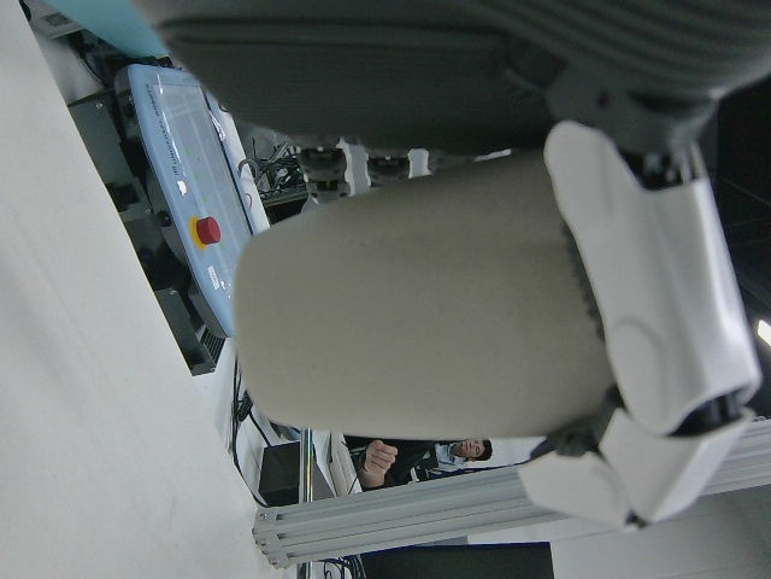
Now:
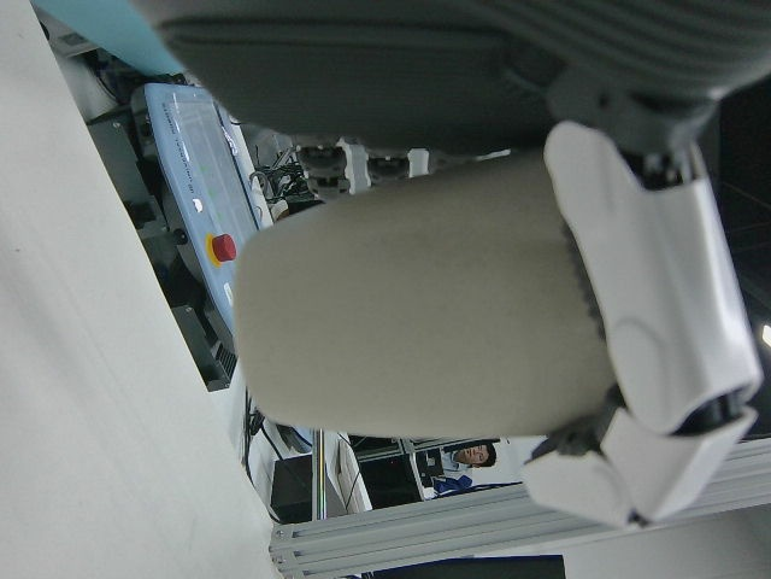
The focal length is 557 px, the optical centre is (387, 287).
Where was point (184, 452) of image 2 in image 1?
[165, 432]
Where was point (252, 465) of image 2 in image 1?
[240, 452]
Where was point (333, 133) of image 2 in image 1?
on the gripper
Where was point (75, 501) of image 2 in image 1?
[48, 473]
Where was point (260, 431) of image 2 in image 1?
[248, 417]
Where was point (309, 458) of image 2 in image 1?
[297, 445]
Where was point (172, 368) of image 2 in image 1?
[153, 348]
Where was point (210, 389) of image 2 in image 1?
[194, 372]
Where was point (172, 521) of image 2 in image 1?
[151, 499]
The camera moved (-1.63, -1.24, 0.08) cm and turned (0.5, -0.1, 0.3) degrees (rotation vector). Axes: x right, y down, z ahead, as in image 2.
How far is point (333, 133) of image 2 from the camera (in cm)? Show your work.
Match in image 1: it moves with the camera, so can't triangulate
Depth ≈ 9.8 cm
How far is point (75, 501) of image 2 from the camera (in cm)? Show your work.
Match in image 1: (48, 473)
Lens distortion: small
With the camera's turn undone = (48, 473) rotated by (-0.5, 0.1, -0.3) degrees = (49, 480)
Parallax in x = 49 - 75 = -26 px
Pixels from centre = 49 - 387 = -338 px
Depth = (focal length × move right - pixels from centre × move ahead) / parallax = (557 × (-1.63) - (-338) × 0.08) / (-26) = (-907.91 - (-27.04)) / (-26) = -880.87 / (-26) = 33.9 cm
